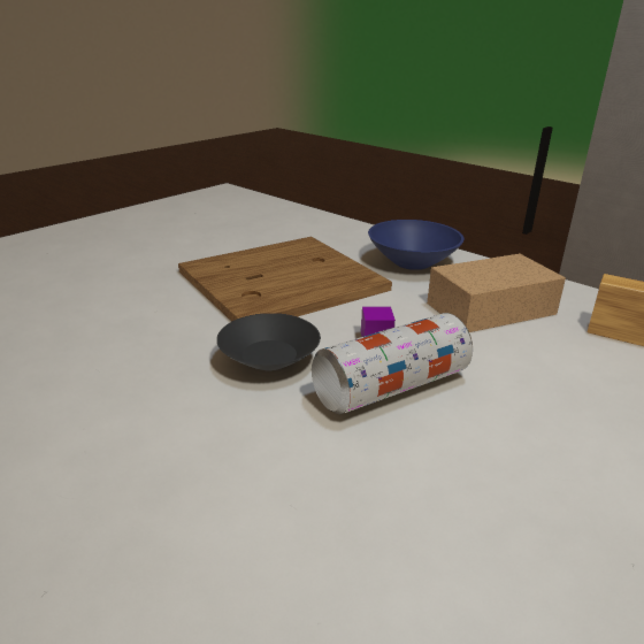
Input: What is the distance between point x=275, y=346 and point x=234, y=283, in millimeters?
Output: ~138 mm
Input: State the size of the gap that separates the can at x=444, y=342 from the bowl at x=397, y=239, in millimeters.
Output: ~165 mm
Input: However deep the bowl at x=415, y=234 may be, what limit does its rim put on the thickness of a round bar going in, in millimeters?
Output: ~112 mm
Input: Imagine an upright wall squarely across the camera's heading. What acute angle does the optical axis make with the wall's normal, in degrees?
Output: ~28°
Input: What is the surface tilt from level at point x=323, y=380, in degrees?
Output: ~90°
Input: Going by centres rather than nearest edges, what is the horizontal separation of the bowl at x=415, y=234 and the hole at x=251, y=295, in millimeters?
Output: ~231 mm
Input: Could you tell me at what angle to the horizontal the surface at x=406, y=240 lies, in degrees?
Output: ~42°
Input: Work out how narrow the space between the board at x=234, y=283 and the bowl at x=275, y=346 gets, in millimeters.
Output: ~18 mm
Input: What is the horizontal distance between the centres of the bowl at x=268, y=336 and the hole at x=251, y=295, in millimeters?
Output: ~114 mm
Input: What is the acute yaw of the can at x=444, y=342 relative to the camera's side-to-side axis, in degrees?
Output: ~31°
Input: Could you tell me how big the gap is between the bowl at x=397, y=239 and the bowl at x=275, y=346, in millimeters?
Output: ~184 mm
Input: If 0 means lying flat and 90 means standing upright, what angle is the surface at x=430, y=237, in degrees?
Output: ~46°
